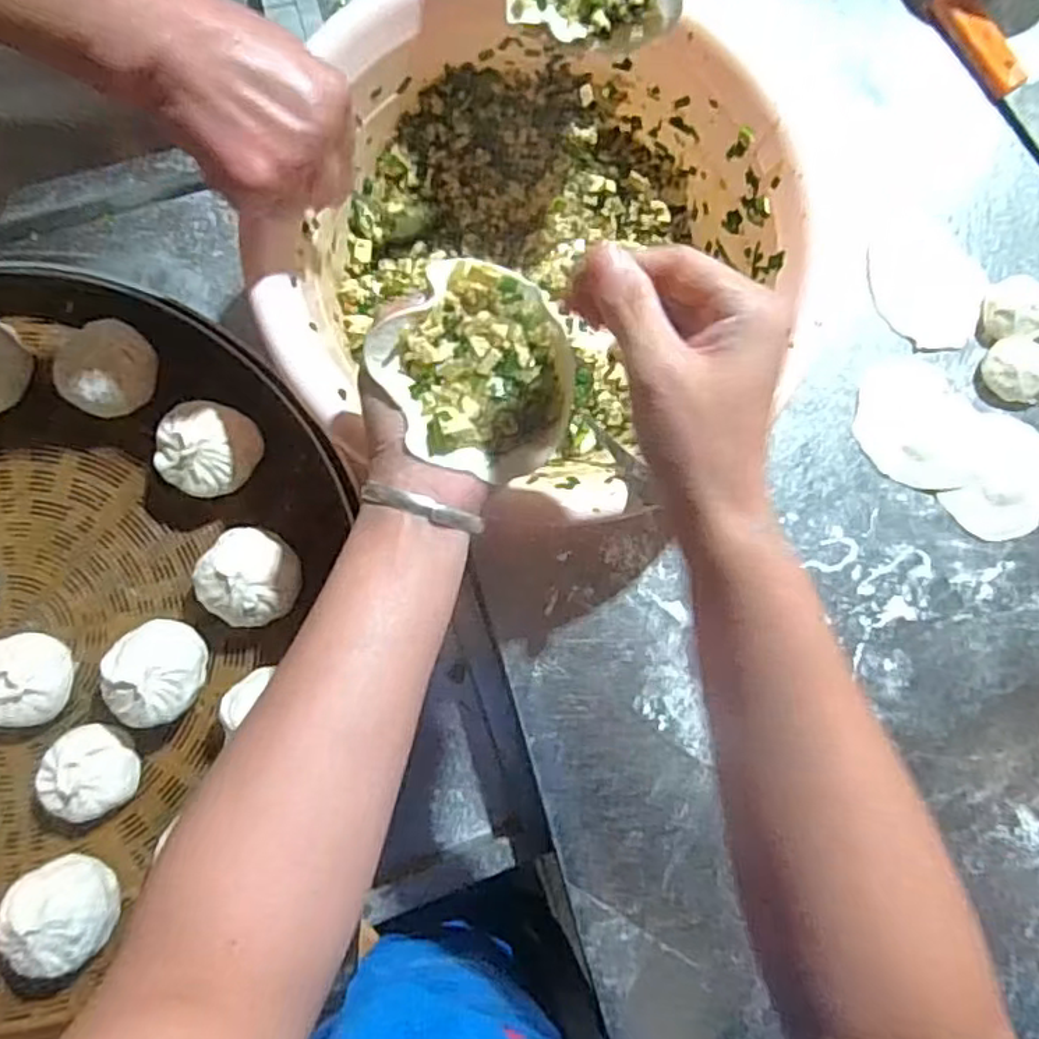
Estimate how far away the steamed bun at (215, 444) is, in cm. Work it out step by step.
Opposite edges: (154, 450), (264, 450)
True size ≈ 7.5 cm
Apparent size = 264 - 154 = 110 px
Focal length ≈ 780 px
Depth = focal length × true size / apparent size = 780 × 7.5 / 110 = 53.2 cm
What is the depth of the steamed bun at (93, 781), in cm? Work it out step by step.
Opposite edges: (34, 775), (141, 774)
True size ≈ 7.0 cm
Apparent size = √((141 - 34)² + (775 - 774)²) = 107 px
Depth = focal length × true size / apparent size = 780 × 7.0 / 107 = 51.0 cm
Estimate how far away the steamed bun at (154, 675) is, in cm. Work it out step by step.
Opposite edges: (154, 618), (154, 728)
True size ≈ 7.2 cm
Apparent size = 728 - 618 = 110 px
Depth = focal length × true size / apparent size = 780 × 7.2 / 110 = 51.1 cm
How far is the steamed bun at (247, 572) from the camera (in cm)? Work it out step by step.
Opposite edges: (191, 579), (303, 579)
True size ≈ 7.5 cm
Apparent size = 303 - 191 = 112 px
Depth = focal length × true size / apparent size = 780 × 7.5 / 112 = 52.2 cm
